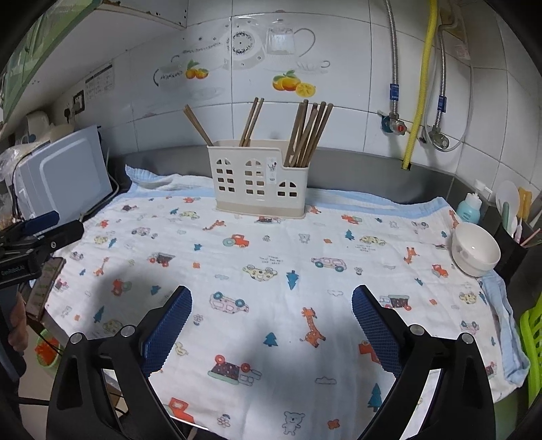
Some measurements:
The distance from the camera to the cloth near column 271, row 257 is 32.6 centimetres.
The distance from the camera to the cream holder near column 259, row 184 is 38.8 centimetres.
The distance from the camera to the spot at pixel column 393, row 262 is 31.0 centimetres.
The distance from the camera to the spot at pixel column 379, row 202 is 48.1 centimetres.
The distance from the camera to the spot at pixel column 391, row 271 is 29.3 centimetres.
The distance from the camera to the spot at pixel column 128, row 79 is 39.0 centimetres.
